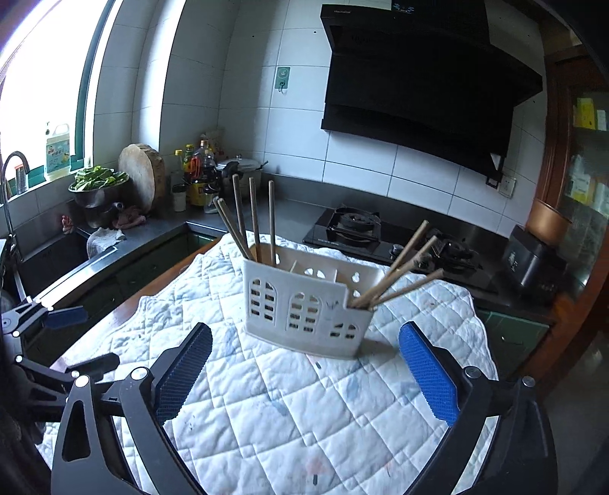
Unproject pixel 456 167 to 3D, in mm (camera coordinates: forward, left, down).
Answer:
(884, -733, -440)

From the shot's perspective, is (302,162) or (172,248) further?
(302,162)

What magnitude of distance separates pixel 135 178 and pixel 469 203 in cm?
151.3

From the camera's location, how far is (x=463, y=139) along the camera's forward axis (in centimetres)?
75.4

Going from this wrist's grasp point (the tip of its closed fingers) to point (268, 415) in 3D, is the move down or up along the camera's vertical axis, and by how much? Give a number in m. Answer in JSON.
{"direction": "down", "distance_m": 0.162}

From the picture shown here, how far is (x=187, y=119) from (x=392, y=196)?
1.084 m

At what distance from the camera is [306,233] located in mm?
817

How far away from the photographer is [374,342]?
38.6 centimetres

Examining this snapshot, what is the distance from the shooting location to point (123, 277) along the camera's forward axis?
0.553 metres

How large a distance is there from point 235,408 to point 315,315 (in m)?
0.169

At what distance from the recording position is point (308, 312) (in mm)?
314

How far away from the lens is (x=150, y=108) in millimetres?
728

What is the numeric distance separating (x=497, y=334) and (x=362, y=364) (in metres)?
0.682

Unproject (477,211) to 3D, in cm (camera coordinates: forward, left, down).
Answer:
(93.1, -88.1, -24.4)

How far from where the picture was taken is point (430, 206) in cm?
101.2

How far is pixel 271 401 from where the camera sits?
0.270 m

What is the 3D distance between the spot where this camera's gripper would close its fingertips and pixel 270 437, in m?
0.205

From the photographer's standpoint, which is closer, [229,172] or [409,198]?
[229,172]

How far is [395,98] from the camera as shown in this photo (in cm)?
76.7

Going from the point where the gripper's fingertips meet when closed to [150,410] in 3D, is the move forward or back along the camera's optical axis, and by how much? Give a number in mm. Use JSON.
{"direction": "back", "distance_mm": 82}

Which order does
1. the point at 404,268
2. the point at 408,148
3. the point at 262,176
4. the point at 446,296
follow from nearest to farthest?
the point at 404,268 < the point at 446,296 < the point at 408,148 < the point at 262,176

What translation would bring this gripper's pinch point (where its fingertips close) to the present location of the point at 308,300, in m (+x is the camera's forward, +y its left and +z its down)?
(0.175, -0.005, 0.018)

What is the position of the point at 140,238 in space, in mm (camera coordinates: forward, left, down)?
(643, 543, -71)

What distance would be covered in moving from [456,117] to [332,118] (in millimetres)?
566

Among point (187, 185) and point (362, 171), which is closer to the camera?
point (187, 185)

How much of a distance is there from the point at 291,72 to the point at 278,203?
702 millimetres

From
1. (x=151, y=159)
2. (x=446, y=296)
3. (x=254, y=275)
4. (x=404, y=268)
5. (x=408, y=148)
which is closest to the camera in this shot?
(x=404, y=268)
